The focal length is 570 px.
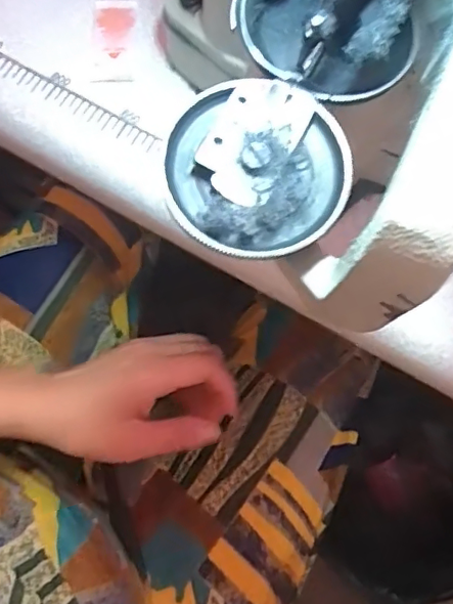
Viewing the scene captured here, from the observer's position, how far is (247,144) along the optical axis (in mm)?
166

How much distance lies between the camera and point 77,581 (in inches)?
15.50

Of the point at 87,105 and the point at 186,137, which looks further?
the point at 87,105

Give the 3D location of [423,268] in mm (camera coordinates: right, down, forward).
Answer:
(43, -8, 126)

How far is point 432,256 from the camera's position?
0.400ft

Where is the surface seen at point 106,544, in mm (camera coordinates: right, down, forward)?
(-83, 161, 432)

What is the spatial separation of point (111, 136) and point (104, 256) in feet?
0.596

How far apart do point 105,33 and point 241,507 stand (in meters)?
0.344

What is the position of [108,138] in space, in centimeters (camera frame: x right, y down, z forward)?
(-7.0, -9.8, 32.5)

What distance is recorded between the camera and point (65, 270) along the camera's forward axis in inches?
18.71

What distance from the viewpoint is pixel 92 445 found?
0.373 metres

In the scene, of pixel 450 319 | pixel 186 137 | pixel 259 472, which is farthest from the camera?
pixel 259 472

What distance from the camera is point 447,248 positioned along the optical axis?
120mm

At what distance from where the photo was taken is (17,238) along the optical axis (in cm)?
48.1

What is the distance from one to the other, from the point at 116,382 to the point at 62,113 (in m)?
0.169

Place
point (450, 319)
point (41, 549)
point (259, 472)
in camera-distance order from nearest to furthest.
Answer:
point (450, 319) < point (41, 549) < point (259, 472)

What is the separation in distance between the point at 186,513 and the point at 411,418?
1.527 feet

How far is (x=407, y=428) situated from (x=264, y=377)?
443mm

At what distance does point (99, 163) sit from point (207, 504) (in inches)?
10.43

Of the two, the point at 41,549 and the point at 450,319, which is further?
the point at 41,549

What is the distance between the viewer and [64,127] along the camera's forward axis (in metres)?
0.324

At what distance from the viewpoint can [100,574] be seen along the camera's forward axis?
0.410 metres

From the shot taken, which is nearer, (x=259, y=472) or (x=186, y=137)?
(x=186, y=137)
